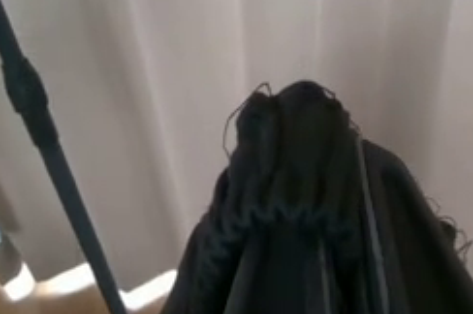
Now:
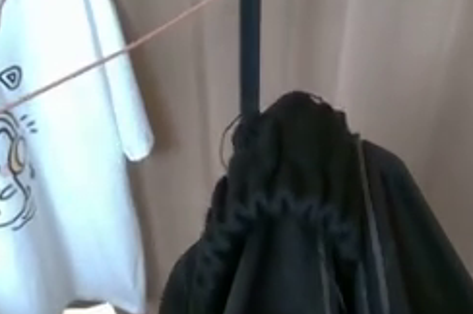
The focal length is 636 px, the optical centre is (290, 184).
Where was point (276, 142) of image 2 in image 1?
on the gripper
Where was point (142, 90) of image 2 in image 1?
out of view
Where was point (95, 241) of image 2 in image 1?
out of view
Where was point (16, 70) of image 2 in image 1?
out of view
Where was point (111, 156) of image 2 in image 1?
out of view
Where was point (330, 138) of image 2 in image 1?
on the gripper
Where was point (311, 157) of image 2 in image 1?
on the gripper
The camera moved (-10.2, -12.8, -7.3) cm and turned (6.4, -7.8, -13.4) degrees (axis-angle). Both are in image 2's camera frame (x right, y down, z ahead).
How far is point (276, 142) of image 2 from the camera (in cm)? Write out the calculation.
In image 1: it moves with the camera, so can't triangulate
Estimated depth ≈ 11.1 cm
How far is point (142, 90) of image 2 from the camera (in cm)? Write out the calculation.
In image 1: out of view, so can't triangulate
Estimated depth ≈ 102.8 cm
